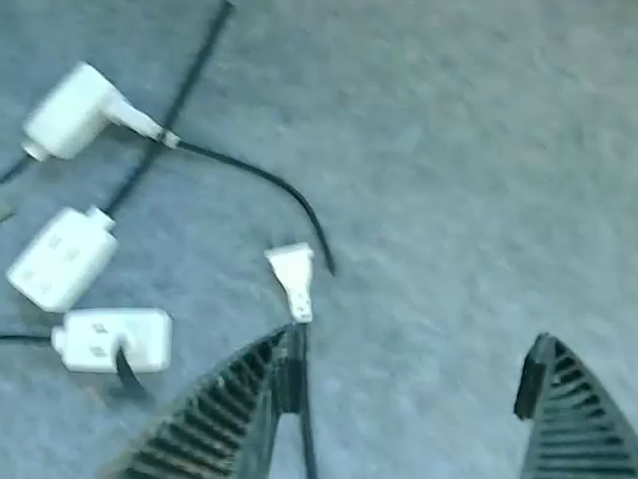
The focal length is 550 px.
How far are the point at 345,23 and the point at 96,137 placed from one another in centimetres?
15.7

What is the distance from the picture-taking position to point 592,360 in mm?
292

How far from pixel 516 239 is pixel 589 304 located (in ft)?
0.17

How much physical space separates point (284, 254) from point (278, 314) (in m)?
0.03

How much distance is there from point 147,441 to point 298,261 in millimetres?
208

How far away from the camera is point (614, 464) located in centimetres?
8.3

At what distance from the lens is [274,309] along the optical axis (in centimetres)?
30.3

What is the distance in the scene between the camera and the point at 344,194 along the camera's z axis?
1.014 feet

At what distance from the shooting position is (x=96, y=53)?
0.33m

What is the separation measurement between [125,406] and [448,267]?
0.19 m

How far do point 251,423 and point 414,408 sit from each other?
213 mm

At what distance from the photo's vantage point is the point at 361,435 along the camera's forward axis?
29.4 cm

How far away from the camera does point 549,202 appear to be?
0.30 metres

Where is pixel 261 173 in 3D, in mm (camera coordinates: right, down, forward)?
(-32, -37, 311)

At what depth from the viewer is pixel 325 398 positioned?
29.7 cm

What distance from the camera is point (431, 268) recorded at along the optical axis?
30.2 centimetres

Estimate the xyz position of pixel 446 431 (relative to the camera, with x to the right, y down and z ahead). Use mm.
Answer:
(68, 102, 291)

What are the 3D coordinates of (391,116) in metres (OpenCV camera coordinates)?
(0.041, -0.070, 0.313)
